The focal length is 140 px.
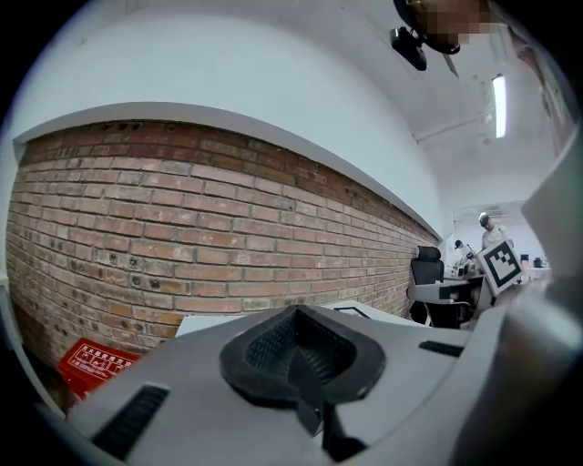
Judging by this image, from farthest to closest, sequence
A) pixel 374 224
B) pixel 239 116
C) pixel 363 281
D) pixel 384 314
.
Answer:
pixel 374 224 → pixel 363 281 → pixel 384 314 → pixel 239 116

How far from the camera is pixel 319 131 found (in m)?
0.485

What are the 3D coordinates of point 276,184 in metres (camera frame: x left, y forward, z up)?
(0.069, 0.545, 0.211)

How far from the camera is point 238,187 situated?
474 millimetres

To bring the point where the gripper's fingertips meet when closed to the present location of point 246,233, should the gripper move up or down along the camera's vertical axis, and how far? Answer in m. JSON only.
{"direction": "up", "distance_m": 0.060}

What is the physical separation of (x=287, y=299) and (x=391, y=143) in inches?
52.39

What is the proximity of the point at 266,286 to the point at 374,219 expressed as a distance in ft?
2.648

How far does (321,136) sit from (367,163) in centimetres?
31.8

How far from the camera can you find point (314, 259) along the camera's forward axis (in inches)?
24.09

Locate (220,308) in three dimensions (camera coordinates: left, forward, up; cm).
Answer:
(25.7, 42.2, -26.0)

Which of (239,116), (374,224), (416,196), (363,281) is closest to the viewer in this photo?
(239,116)

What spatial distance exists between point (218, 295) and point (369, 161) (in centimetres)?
94.2

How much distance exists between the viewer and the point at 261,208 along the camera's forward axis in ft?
1.681

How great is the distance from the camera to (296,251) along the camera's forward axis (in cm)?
57.1

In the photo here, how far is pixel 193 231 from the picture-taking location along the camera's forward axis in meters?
0.399

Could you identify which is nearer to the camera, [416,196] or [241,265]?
[241,265]

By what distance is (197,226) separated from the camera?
1.330ft

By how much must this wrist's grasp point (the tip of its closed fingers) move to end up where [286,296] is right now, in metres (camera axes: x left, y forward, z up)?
(0.036, 0.429, -0.200)

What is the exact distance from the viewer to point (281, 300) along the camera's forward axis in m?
0.527

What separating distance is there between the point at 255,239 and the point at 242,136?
43.2 centimetres

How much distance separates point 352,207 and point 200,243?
766 mm

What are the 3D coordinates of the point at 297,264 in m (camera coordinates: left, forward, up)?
(-0.017, 0.571, -0.124)

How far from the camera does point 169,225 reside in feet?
1.187

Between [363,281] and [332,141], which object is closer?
[332,141]

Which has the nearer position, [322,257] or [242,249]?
[242,249]

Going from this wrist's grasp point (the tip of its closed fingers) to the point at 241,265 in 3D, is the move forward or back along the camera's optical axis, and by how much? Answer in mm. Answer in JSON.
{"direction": "forward", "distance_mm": 359}

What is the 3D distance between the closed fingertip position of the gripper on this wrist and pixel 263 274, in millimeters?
422
